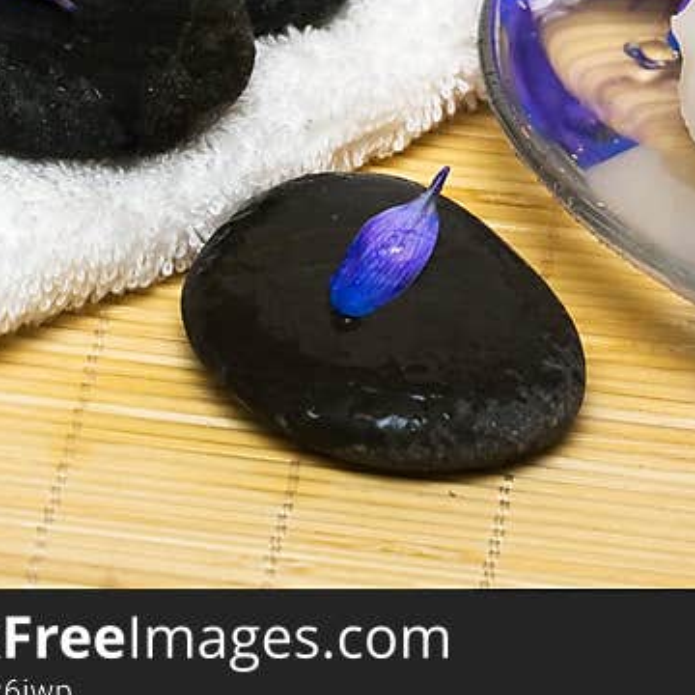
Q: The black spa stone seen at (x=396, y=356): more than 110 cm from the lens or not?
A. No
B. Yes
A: A
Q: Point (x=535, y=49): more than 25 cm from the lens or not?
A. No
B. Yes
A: B
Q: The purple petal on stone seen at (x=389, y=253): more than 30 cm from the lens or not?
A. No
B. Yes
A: B
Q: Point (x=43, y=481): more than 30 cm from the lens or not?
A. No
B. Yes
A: B
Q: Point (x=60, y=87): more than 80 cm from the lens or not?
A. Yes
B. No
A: B
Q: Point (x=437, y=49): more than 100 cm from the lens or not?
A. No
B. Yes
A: A
